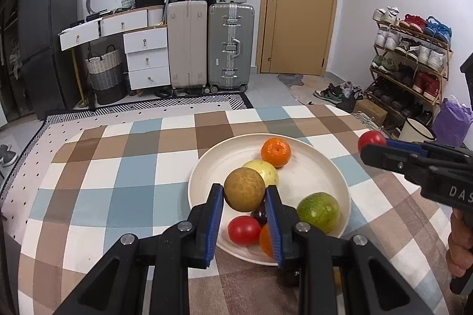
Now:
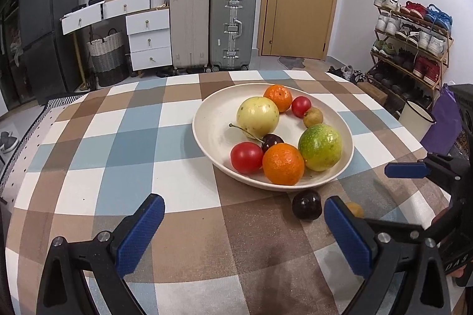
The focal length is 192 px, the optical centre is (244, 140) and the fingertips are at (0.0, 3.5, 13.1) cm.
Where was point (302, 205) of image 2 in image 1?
[294, 276]
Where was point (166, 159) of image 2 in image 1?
[164, 223]
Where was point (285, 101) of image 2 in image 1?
[283, 157]
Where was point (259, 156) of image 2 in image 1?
[256, 231]
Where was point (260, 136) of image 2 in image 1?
[257, 204]
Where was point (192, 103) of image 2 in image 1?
[188, 155]
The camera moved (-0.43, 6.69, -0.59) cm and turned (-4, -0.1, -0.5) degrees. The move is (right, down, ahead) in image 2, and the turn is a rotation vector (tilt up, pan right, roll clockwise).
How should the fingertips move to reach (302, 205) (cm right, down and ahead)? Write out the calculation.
Same point in image 1: (294, 276)
Lens distortion: too large to triangulate
Depth by eye: about 16.7 cm
Right of the camera: about 5.4 cm
Down from the camera: about 6.1 cm
From the fingertips = (right, down, depth) - fingertips = (5.4, 6.1, 16.7) - (0.0, 3.5, 13.1) = (5.4, 2.6, 3.6) cm
Between the fingers? no
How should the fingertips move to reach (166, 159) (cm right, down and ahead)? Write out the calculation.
Same point in image 1: (164, 223)
Lens distortion: too large to triangulate
Depth by eye: about 22.9 cm
Right of the camera: about -9.9 cm
Down from the camera: about 2.3 cm
From the fingertips = (right, down, depth) - fingertips = (-9.9, 2.3, 22.9) - (0.0, 3.5, 13.1) = (-9.9, -1.2, 9.8) cm
Between the fingers? no
